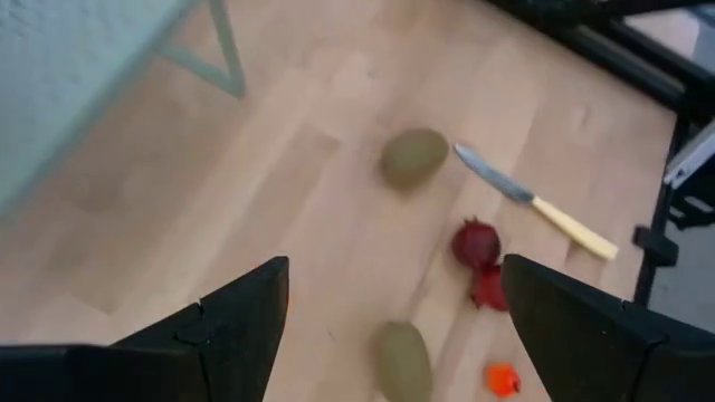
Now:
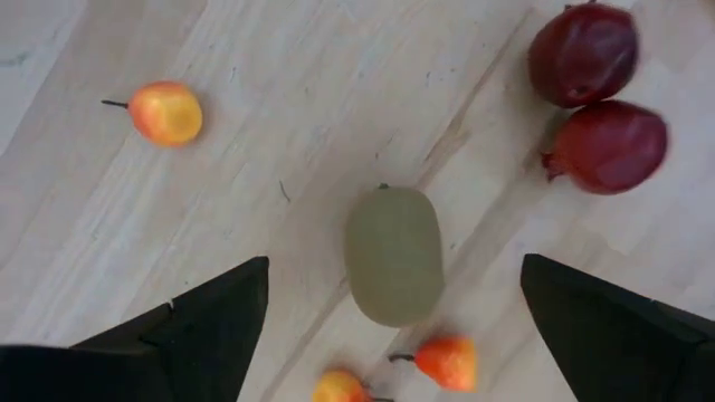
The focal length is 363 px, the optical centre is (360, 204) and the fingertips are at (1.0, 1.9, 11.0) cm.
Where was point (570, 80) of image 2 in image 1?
[473, 257]
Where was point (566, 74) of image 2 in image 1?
[471, 254]
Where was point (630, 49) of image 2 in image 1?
[496, 241]
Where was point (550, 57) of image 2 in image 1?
[461, 247]
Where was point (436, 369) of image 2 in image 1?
out of view
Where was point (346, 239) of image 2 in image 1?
[373, 358]
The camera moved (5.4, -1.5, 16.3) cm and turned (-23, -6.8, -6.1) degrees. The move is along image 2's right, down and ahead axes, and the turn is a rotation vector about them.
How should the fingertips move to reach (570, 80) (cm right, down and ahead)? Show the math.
Match in image 1: (473, 257)
Lens distortion: small
Without the rotation = (473, 257) rotated by (23, 6.8, 6.1) degrees = (526, 123)
Disparity in x = 526 − 570 = -44 px
Pixels from centre = 526 − 360 = 166 px
Depth = (focal length × move right − pixels from centre × move ahead) / disparity = (363 × 5.4 − 166 × 16.3) / (-44) = (1960.2 − 2705.8) / (-44) = -745.6 / (-44) = 16.9 cm
Right of the camera ≈ 9.9 cm
Down from the camera ≈ -5.9 cm
Offset = (right, down, depth) − fingertips = (9.9, -5.9, 16.9) − (1.0, 1.9, 11.0) = (8.9, -7.8, 5.9) cm
Would closing now pinch that exact spot? no
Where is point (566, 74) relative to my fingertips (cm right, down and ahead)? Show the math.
Match in image 1: (471, 254)
Lens distortion: small
Without the rotation = (471, 254) rotated by (23, 6.8, 6.1) degrees = (525, 120)
Disparity in y = 120 − 74 = 46 px
Pixels from centre = 120 − 204 = -84 px
Depth = (focal length × move down − pixels from centre × move ahead) / disparity = (363 × (-1.5) − (-84) × 16.3) / 46 = (-544.5 − (-1369.2)) / 46 = 824.7 / 46 = 17.9 cm
Right of the camera ≈ 10.3 cm
Down from the camera ≈ -6.6 cm
Offset = (right, down, depth) − fingertips = (10.3, -6.6, 17.9) − (1.0, 1.9, 11.0) = (9.3, -8.5, 6.9) cm
Would closing now pinch that exact spot? no
